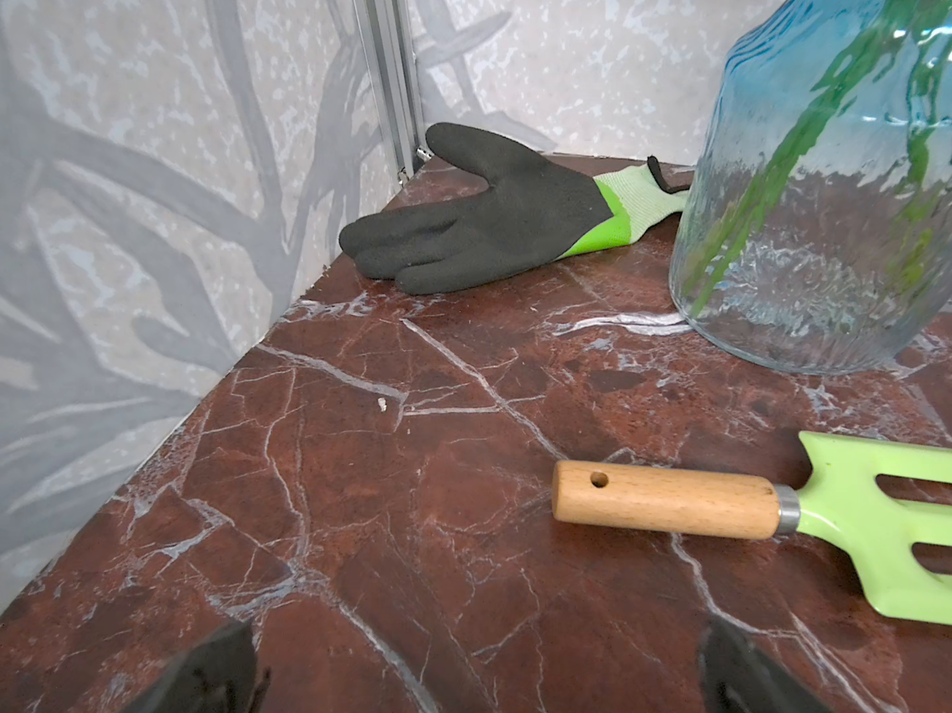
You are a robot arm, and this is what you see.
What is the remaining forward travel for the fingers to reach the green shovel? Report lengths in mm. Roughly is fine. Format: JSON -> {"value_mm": 66}
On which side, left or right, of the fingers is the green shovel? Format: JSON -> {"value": "right"}
